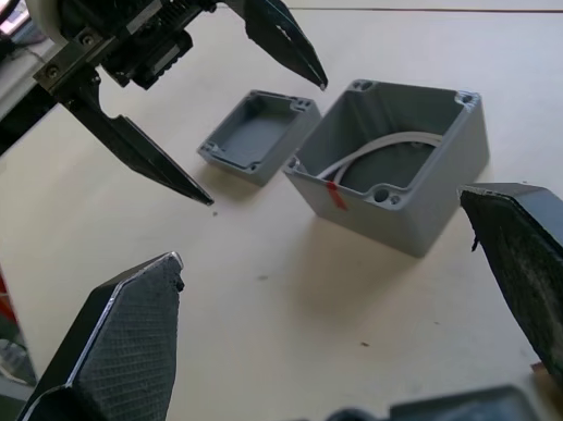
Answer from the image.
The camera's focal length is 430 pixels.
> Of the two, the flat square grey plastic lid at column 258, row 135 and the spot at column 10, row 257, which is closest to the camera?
flat square grey plastic lid at column 258, row 135
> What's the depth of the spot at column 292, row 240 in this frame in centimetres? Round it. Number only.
26
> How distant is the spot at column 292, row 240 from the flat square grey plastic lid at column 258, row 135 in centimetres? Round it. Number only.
12
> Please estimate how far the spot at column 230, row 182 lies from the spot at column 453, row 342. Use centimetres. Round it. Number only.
20
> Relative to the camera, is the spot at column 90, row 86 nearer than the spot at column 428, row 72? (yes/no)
Yes
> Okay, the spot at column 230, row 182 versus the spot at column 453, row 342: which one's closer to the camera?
spot at column 453, row 342
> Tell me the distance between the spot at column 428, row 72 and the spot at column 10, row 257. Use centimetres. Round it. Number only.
41
